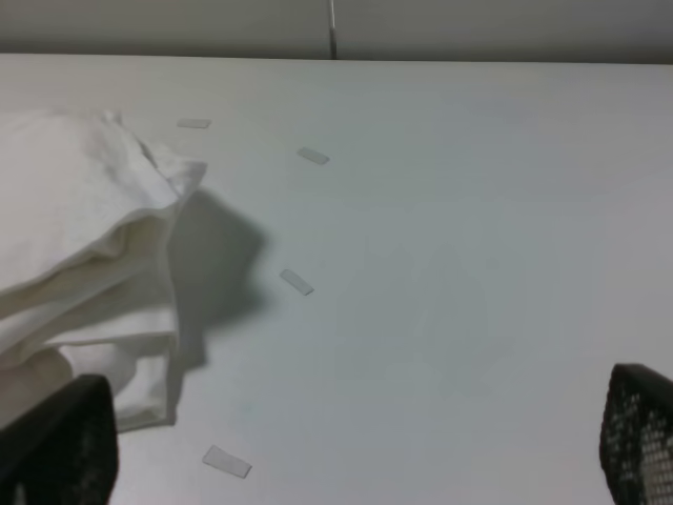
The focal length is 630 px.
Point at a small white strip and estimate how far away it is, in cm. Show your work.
Position in the image: (216, 458)
Endpoints: (207, 453), (247, 474)
Apparent size = sqrt((247 - 207)**2 + (474 - 453)**2) = 45 px
True size ~ 2.5 cm
Distance from the camera = focal length * true size / apparent size = 630 * 2.5 / 45 = 35.0 cm
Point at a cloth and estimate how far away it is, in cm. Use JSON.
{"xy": [92, 199], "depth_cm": 33.1}
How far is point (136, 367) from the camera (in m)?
0.356
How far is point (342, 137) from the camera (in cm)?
54.2
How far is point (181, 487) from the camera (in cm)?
32.3
